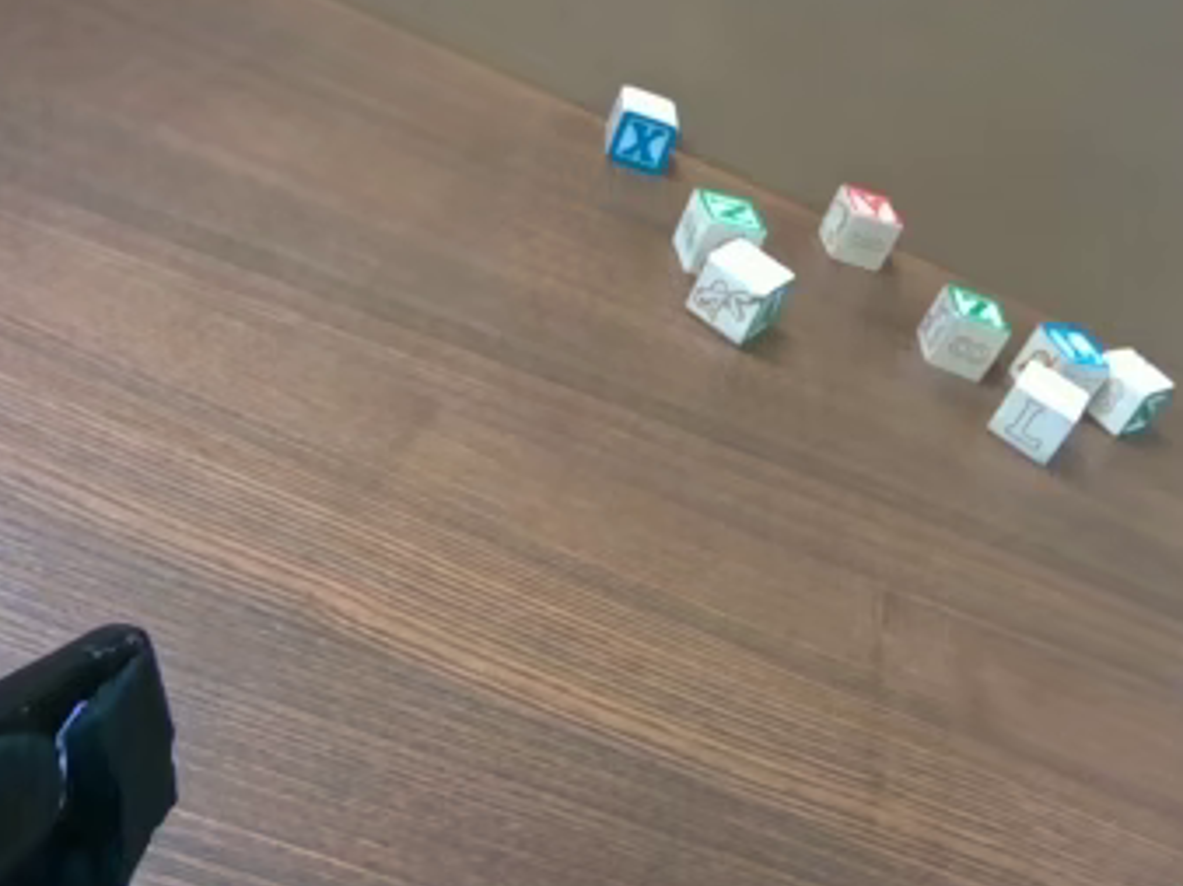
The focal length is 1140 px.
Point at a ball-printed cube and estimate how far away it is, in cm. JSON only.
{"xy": [736, 299], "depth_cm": 47.6}
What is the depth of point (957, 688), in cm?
36.0
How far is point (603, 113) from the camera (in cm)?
61.6
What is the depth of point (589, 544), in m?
0.347
